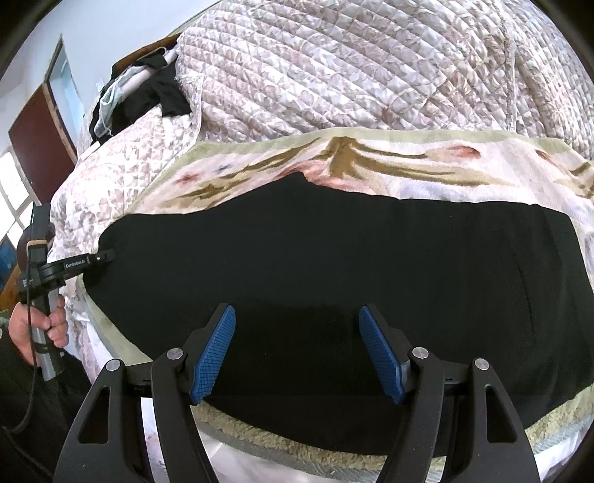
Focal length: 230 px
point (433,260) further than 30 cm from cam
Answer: no
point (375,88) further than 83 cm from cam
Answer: no
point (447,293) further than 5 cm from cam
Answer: yes
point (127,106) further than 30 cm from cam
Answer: yes
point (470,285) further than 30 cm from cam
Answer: no
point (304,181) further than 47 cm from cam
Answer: no
